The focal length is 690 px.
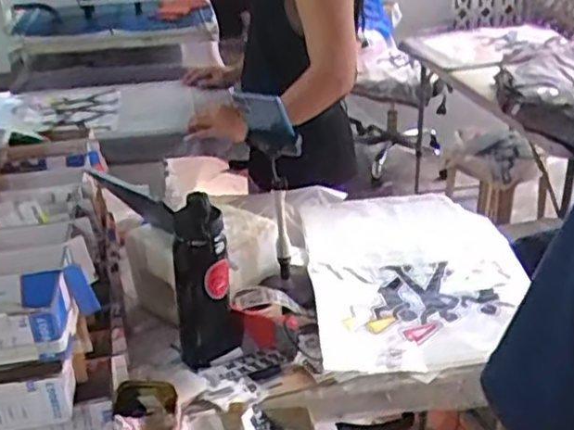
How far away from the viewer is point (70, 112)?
1.789 m

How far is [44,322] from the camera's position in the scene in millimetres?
788

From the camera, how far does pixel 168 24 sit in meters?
2.247

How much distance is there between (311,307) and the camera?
118.4cm

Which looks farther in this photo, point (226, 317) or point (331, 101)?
point (331, 101)

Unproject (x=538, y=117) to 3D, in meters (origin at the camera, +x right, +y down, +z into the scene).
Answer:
(0.668, -0.260, 1.836)

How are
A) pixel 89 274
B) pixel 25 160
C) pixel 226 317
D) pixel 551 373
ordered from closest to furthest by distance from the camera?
pixel 551 373 → pixel 89 274 → pixel 226 317 → pixel 25 160

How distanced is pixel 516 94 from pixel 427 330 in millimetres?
1063

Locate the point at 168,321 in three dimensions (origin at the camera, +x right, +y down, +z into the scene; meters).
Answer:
(-0.202, 0.181, 1.169)

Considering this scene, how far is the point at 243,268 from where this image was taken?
118.0 cm

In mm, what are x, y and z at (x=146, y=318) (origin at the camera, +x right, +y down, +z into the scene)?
(-236, 174, 1159)

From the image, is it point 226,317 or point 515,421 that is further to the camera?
point 226,317

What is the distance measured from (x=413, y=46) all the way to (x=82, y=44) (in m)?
1.264

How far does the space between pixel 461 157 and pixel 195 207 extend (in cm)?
184.1

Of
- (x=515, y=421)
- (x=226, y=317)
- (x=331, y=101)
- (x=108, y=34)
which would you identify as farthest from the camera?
(x=108, y=34)

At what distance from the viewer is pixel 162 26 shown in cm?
221.2

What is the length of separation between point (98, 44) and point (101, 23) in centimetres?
8.1

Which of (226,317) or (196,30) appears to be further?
(196,30)

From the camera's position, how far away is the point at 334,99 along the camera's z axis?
156.9cm

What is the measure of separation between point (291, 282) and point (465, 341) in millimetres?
310

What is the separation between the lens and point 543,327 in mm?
377

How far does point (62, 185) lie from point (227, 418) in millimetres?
456

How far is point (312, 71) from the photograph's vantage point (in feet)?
4.809
